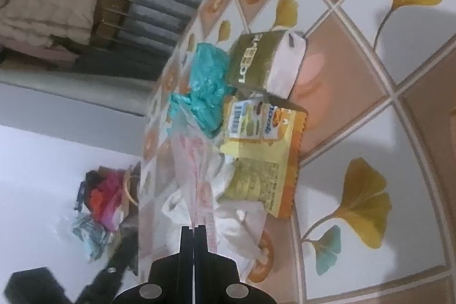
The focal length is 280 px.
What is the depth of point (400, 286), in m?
0.09
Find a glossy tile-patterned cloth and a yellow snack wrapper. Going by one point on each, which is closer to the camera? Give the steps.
Glossy tile-patterned cloth: at (419, 228), depth ≈ 9.0 cm
Yellow snack wrapper: at (262, 136), depth ≈ 21.0 cm
Depths: 9.0 < 21.0
Closer: glossy tile-patterned cloth
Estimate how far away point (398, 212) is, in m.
0.10
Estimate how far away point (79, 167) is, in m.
1.45
